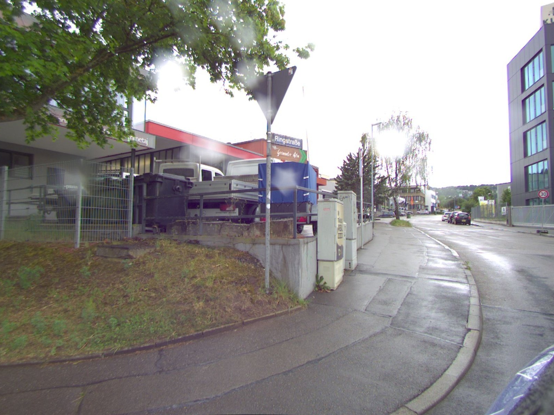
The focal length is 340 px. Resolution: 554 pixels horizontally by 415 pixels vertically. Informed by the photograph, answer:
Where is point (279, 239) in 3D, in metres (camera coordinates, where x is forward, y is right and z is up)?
(5.02, 0.03, -0.44)

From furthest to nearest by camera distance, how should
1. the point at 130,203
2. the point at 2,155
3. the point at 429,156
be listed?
the point at 429,156, the point at 2,155, the point at 130,203

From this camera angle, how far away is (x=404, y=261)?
8568 mm

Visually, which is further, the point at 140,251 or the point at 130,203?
the point at 130,203

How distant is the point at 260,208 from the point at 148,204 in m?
2.41

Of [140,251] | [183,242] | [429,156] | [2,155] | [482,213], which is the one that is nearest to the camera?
[140,251]

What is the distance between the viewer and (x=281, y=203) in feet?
24.7

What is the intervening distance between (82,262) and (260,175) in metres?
4.00

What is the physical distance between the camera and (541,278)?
7.76m

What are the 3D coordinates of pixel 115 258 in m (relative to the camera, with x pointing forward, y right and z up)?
(5.26, -2.54, -0.78)

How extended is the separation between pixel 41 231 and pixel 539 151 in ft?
165

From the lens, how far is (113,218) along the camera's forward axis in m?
7.43

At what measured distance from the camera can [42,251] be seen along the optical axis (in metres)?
5.79

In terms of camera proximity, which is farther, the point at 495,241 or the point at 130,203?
the point at 495,241

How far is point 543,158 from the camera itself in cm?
4139

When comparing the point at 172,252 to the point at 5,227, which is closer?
the point at 172,252

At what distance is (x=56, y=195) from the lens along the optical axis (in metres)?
6.00

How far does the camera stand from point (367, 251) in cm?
1044

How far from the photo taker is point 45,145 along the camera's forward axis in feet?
52.8

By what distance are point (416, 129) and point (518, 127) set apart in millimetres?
16789

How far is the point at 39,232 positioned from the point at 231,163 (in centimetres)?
577

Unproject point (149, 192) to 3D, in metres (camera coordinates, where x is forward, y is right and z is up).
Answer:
(6.82, -2.60, 0.29)

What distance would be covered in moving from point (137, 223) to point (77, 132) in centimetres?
309
